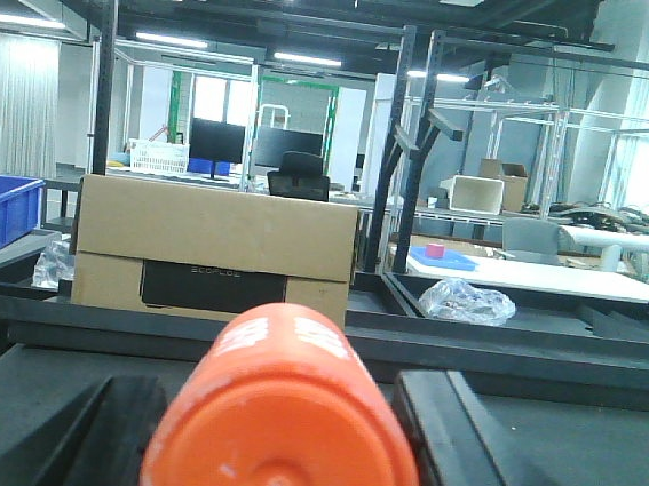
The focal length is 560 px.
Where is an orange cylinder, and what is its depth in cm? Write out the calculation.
Location: (278, 451)
Endpoints: (159, 426), (398, 426)
Apparent size = 398 - 159 = 239 px
Physical size: about 3.6 cm
Distance from the camera = focal length * physical size / apparent size = 560 * 3.6 / 239 = 8.4 cm
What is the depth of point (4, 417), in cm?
70.4
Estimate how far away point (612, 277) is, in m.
2.31
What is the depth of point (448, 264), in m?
2.11
